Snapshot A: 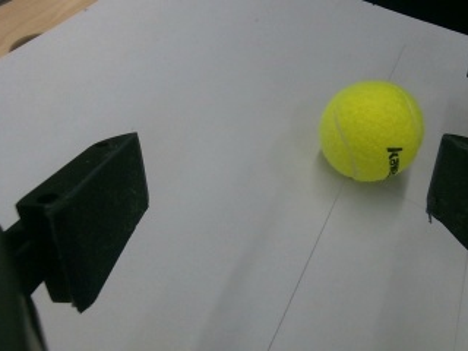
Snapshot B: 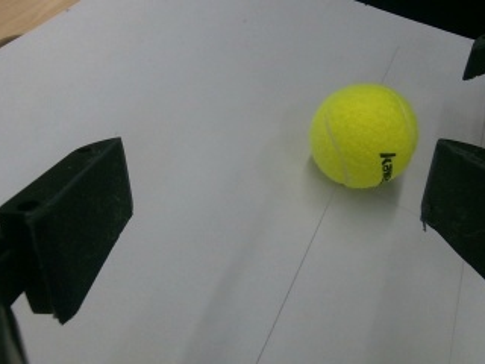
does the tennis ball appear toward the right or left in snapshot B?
right

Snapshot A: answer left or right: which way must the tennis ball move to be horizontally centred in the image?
left

